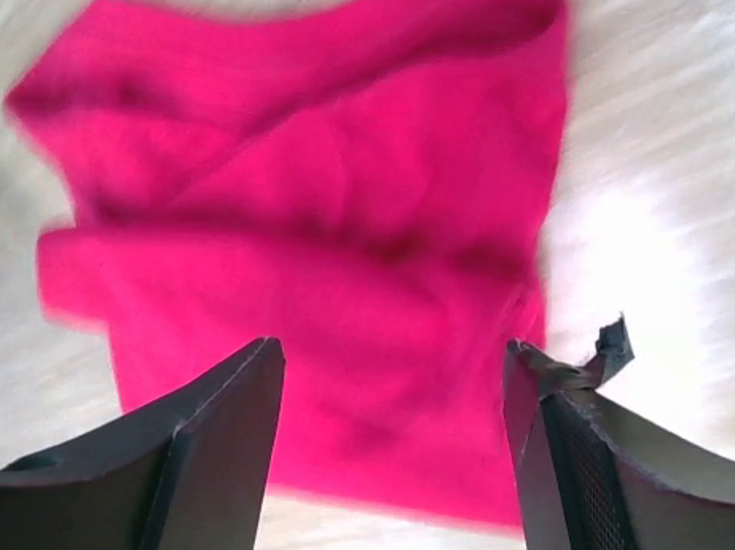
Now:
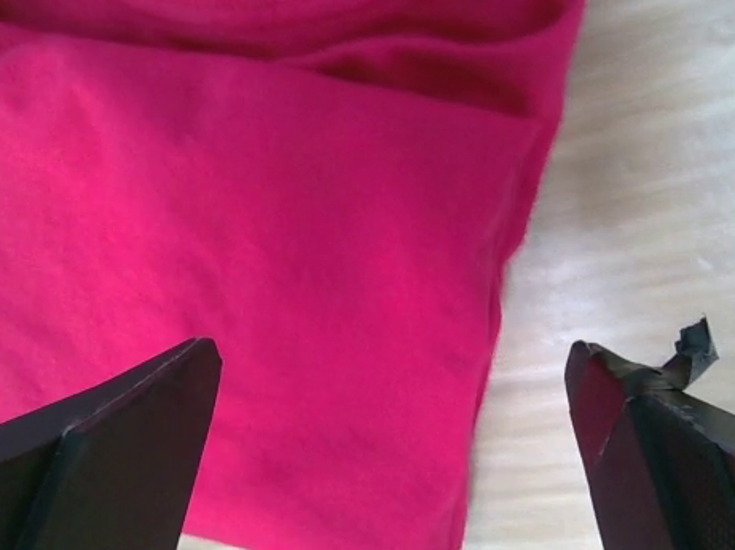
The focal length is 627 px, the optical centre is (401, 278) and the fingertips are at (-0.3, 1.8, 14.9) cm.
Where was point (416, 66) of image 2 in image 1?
[444, 81]
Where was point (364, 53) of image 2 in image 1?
[403, 79]
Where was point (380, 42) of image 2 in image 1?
[414, 68]
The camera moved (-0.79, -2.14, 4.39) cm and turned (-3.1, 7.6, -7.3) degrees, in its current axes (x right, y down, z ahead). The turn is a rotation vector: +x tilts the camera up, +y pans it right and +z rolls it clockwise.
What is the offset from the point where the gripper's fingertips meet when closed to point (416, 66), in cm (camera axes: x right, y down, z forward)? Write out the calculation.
Match in image 1: (444, 81)
Lens distortion: small
With the camera's turn undone = (444, 81) rotated by (3.1, -7.6, 7.3) degrees = (388, 46)
Shift in x = 388 - 416 = -28 px
Pixels from centre = 388 - 401 = -13 px
Depth = (focal length * move right - pixels from centre * move ahead) / shift = (627 * (-0.79) - (-13) * 4.39) / (-28) = (-495.33 - (-57.07)) / (-28) = -438.26 / (-28) = 15.7 cm
Right of the camera = (x - centre x) * depth / focal length = (416 - 401) * 15.7 / 627 = 0.4 cm
Down from the camera = (y - centre y) * depth / focal length = (66 - 278) * 15.7 / 627 = -5.3 cm
From the fingertips = (right, down, depth) - fingertips = (0.4, -5.3, 15.7) - (-0.3, 1.8, 14.9) = (0.7, -7.1, 0.8) cm
Would closing now pinch that exact spot? no
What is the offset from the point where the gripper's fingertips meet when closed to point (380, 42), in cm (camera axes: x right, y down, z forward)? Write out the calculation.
Match in image 1: (414, 68)
Lens distortion: small
With the camera's turn undone = (414, 68) rotated by (3.1, -7.6, 7.3) degrees = (360, 27)
Shift in x = 360 - 380 = -20 px
Pixels from centre = 360 - 401 = -41 px
Depth = (focal length * move right - pixels from centre * move ahead) / shift = (627 * (-0.79) - (-41) * 4.39) / (-20) = (-495.33 - (-179.99)) / (-20) = -315.34 / (-20) = 15.8 cm
Right of the camera = (x - centre x) * depth / focal length = (380 - 401) * 15.8 / 627 = -0.5 cm
Down from the camera = (y - centre y) * depth / focal length = (42 - 278) * 15.8 / 627 = -5.9 cm
From the fingertips = (right, down, depth) - fingertips = (-0.5, -5.9, 15.8) - (-0.3, 1.8, 14.9) = (-0.2, -7.7, 0.9) cm
Would closing now pinch that exact spot? no
